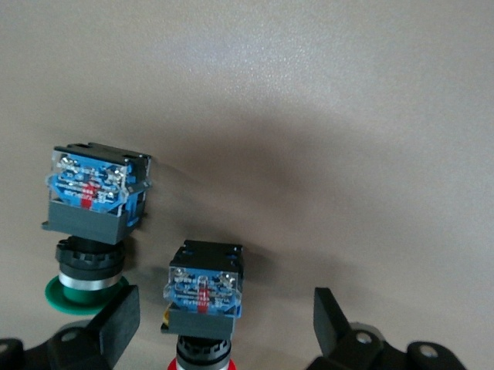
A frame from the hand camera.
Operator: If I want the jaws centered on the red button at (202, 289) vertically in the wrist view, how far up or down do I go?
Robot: 0.014 meters up
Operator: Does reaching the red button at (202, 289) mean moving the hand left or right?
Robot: left
